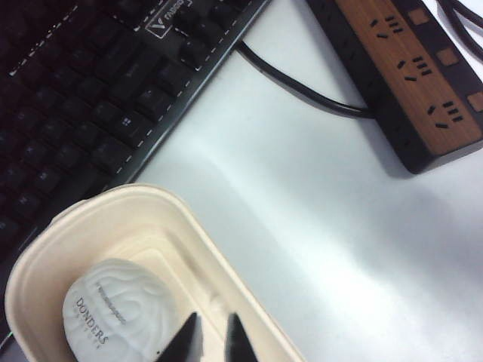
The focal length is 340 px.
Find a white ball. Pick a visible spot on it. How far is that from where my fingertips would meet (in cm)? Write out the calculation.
Where the fingertips would meet: at (214, 319), depth ~ 9.5 cm
White ball: at (119, 313), depth ~ 18.5 cm
Forward = object depth - fingertip depth = 18.5 - 9.5 = 9.0 cm
Right of the fingertips ~ -6.0 cm
Down from the fingertips ~ 3.3 cm
Straight-line distance = sqrt(forward**2 + right**2 + down**2) = sqrt(9.0**2 + (-6.0)**2 + 3.3**2) = 11.3 cm
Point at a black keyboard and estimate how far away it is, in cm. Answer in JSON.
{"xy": [99, 78], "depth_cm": 24.0}
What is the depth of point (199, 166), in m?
0.27
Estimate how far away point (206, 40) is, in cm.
25.6
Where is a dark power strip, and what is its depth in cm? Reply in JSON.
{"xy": [423, 92], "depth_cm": 25.0}
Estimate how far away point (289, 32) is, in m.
0.31
